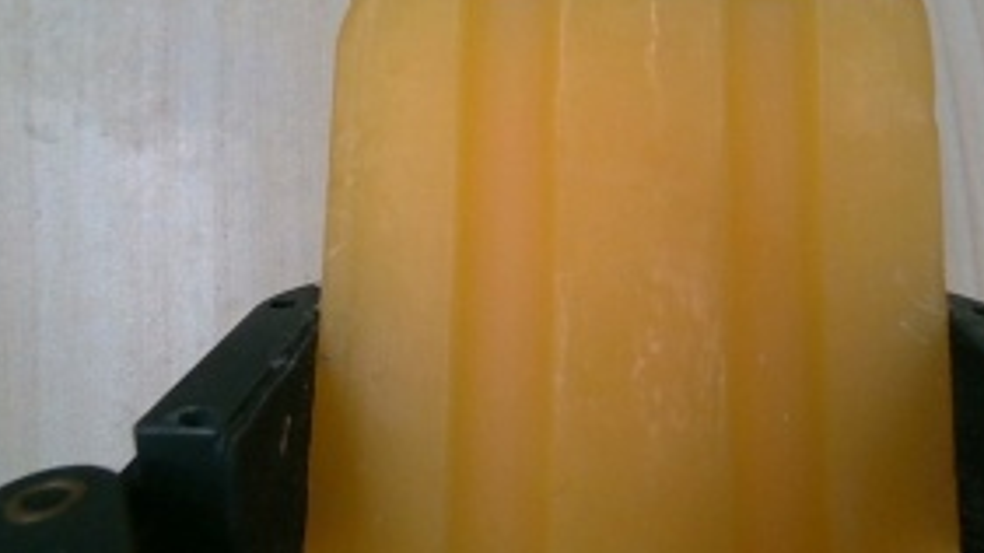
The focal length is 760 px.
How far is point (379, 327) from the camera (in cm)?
8.2
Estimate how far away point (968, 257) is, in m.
0.221
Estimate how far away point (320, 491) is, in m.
0.081
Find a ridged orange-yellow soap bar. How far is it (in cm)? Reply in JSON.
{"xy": [632, 481], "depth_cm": 7.8}
